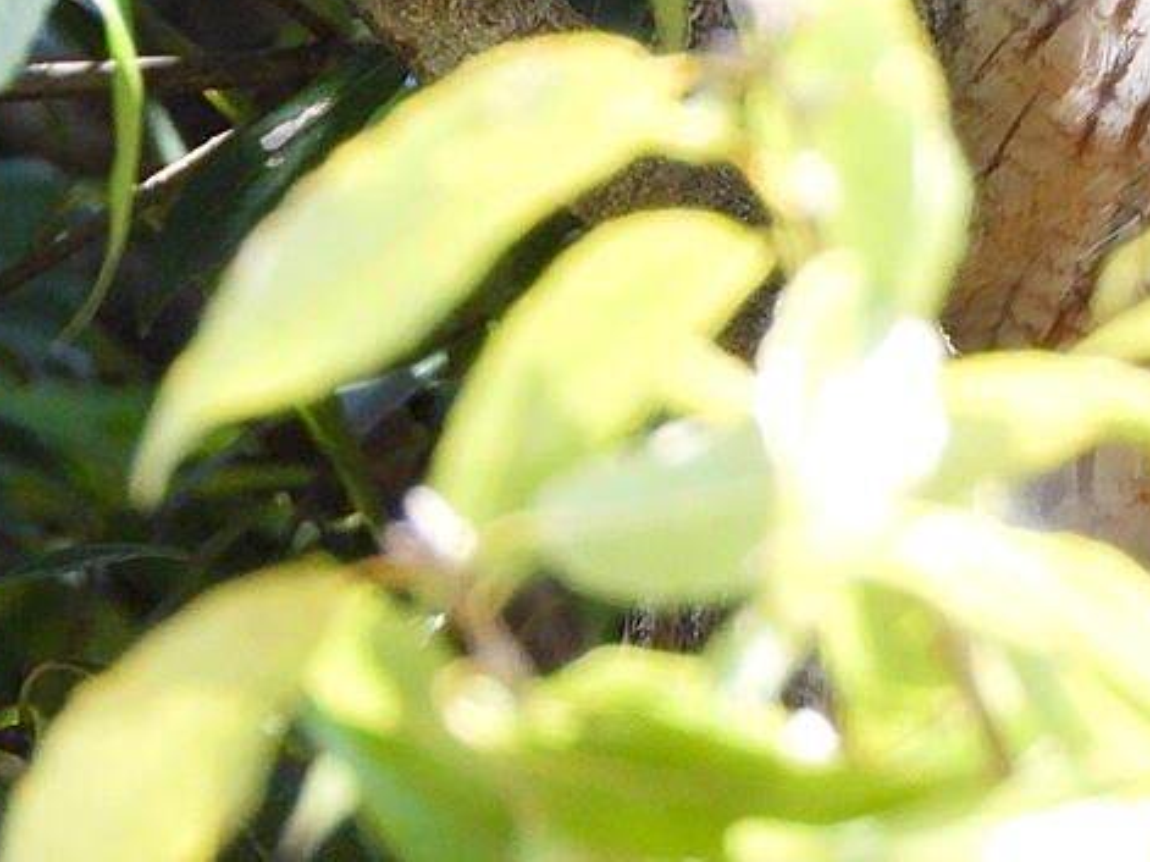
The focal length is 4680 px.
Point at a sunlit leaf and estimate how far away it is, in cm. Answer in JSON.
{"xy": [413, 225], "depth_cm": 74.6}
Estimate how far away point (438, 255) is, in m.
0.745
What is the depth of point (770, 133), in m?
0.760
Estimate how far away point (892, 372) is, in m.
0.735
